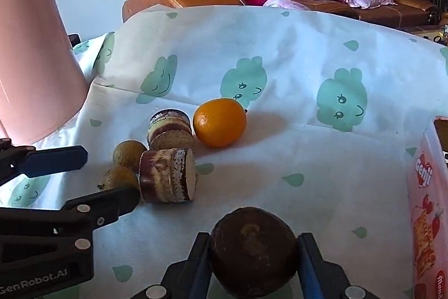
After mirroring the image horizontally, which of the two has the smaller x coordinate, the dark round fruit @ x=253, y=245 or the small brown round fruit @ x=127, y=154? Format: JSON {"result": "the dark round fruit"}
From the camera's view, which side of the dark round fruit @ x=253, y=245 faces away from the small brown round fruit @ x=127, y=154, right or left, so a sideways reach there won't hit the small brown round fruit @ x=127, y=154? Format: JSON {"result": "right"}
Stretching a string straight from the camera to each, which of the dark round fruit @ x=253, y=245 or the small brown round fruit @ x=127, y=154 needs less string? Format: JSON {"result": "the dark round fruit"}
